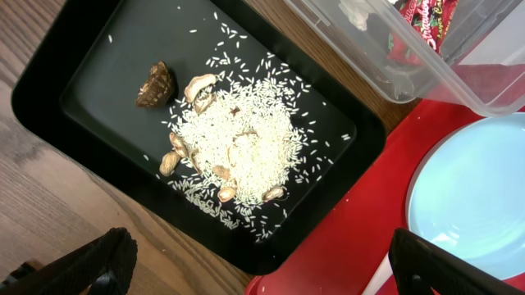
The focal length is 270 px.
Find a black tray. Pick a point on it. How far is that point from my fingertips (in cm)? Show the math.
Where the fingertips would meet: at (260, 242), depth ≈ 9.5 cm
Black tray: at (83, 78), depth ≈ 24.5 cm
Ahead = object depth − fingertip depth = 24.5 − 9.5 = 15.0 cm
Right of the fingertips ≈ -16.5 cm
Down from the fingertips ≈ -9.9 cm
Total distance = √(ahead² + right² + down²) = √(15.0² + (-16.5)² + (-9.9)²) = 24.4 cm
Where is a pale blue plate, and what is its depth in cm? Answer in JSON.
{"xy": [465, 210], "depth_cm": 28.8}
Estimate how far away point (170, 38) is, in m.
0.239
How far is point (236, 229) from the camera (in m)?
0.283
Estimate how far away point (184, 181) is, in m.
0.268
